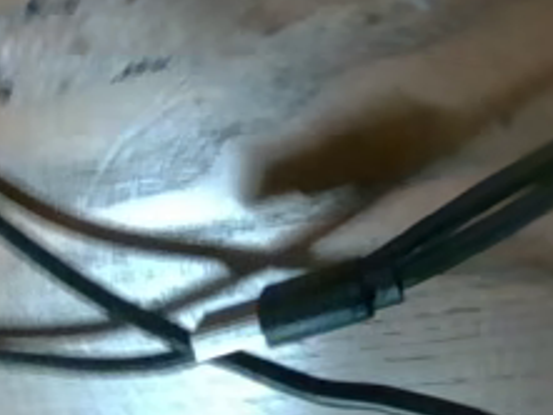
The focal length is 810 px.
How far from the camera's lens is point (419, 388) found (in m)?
0.172

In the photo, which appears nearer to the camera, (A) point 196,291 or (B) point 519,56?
(B) point 519,56

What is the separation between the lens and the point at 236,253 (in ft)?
0.528

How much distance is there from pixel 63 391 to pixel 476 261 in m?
0.095

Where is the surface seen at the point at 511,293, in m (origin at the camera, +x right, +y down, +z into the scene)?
(0.046, 0.017, 0.160)

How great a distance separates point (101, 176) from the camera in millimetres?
155

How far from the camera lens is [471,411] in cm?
17.4

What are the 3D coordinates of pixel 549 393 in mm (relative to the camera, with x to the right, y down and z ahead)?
(57, 39, 170)

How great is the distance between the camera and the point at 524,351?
6.53 inches

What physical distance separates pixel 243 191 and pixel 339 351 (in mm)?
41

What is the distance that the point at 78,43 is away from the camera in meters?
0.144

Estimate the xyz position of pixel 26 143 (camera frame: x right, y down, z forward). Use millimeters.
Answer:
(-48, -12, 154)

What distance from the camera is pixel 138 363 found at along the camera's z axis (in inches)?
6.91

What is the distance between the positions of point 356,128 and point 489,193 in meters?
0.027

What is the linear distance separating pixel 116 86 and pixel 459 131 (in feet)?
0.202

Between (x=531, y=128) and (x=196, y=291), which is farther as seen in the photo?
(x=196, y=291)

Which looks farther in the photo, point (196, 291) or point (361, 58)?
point (196, 291)

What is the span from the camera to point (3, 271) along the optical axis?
16.7 centimetres

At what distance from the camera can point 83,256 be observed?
0.164 m
